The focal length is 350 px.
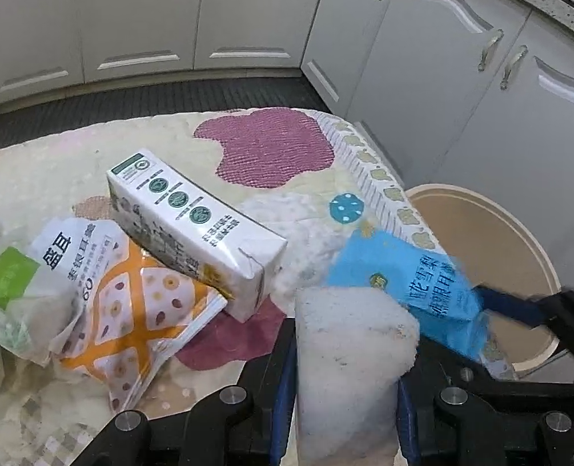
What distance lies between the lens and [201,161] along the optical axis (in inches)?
11.36

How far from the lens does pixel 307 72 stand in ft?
4.477

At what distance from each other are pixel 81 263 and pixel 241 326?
0.347 feet

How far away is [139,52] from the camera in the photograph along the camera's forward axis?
1141 millimetres

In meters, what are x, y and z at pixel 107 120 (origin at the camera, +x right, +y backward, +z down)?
(-0.650, -1.095, -0.399)

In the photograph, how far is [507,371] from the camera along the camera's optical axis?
204 millimetres

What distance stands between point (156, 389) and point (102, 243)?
0.283ft

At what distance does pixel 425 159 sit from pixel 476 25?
36.6cm

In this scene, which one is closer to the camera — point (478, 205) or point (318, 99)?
point (478, 205)

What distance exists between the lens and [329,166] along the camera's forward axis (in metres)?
0.310

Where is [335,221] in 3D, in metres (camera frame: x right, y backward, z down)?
(0.037, -0.268, -0.009)

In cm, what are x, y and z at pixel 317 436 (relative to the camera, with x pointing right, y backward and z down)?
(0.7, -8.7, 5.7)

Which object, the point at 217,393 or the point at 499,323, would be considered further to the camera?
the point at 499,323

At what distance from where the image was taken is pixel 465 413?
0.065 meters

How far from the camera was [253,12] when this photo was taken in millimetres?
1160

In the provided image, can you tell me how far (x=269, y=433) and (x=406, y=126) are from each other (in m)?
0.924

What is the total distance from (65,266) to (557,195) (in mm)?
697

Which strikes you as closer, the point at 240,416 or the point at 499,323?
the point at 240,416

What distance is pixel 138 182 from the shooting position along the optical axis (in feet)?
0.634

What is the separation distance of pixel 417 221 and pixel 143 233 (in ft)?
0.698

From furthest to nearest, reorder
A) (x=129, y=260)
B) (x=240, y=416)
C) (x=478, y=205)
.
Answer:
1. (x=478, y=205)
2. (x=129, y=260)
3. (x=240, y=416)

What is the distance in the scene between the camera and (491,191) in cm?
64.4

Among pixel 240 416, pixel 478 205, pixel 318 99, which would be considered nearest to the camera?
pixel 240 416
